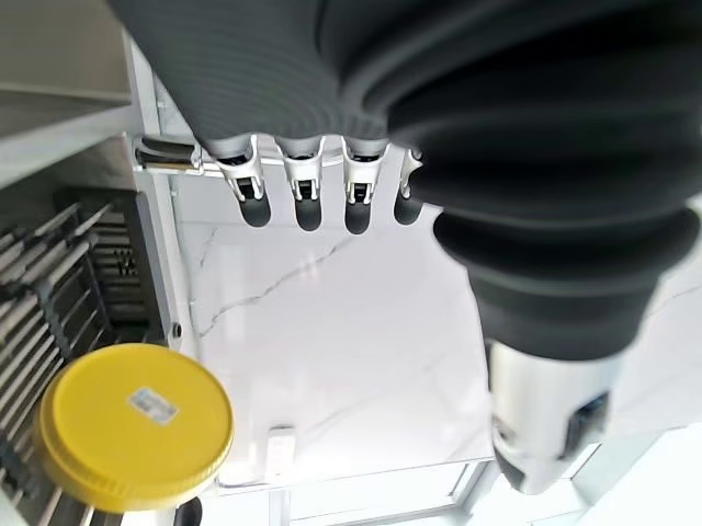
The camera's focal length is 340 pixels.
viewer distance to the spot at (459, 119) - 5.3 centimeters
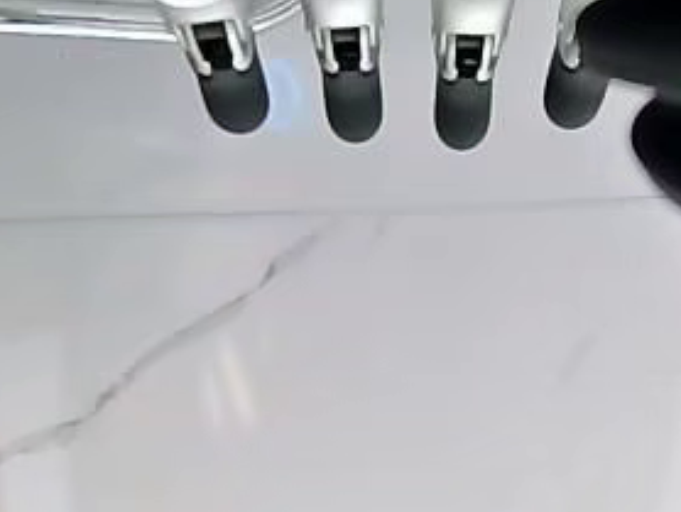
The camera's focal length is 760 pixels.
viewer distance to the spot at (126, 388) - 58.5 centimeters
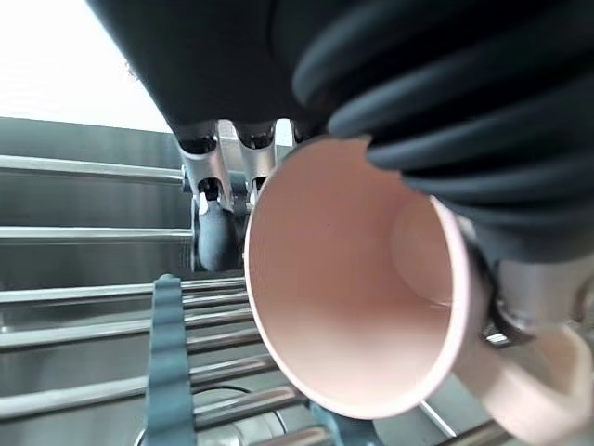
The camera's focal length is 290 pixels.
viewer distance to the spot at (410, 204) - 12.8 centimeters
